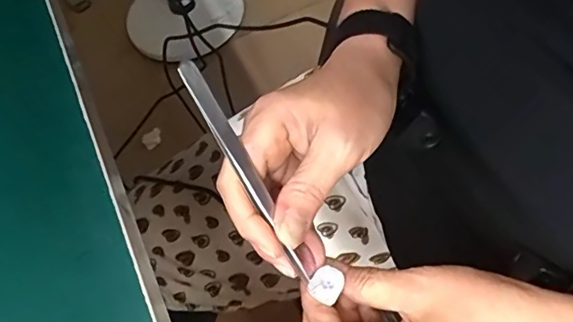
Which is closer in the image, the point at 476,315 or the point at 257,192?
the point at 476,315

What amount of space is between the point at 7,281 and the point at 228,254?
274 millimetres

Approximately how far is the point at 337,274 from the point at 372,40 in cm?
13.7

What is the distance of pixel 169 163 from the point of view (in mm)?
552

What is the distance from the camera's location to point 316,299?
0.887 ft

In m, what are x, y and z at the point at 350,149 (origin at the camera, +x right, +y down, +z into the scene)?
(0.033, -0.006, 0.258)

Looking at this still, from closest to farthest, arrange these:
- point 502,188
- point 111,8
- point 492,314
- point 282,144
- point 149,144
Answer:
point 492,314 < point 282,144 < point 502,188 < point 149,144 < point 111,8

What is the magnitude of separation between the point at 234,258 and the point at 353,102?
0.932 ft

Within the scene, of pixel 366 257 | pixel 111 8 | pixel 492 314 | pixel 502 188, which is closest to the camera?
pixel 492 314

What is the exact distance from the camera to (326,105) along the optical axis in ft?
0.86

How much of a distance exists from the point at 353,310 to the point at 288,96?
0.419 ft

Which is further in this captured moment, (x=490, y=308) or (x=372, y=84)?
(x=372, y=84)

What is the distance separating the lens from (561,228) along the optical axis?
10.97 inches

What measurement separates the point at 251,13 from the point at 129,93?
1.136 feet

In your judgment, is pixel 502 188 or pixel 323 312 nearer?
pixel 323 312

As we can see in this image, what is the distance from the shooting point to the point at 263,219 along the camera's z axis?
252mm

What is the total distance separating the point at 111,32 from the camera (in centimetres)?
137.2

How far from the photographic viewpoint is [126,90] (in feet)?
3.46

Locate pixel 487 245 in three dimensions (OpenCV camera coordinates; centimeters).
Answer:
(13.3, 5.6, 33.2)

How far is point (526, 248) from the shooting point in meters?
0.30

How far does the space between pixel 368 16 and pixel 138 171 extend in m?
0.83

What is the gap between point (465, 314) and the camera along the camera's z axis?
23.3cm

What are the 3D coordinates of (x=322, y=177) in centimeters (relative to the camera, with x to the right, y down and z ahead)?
(1.8, 0.8, 25.7)
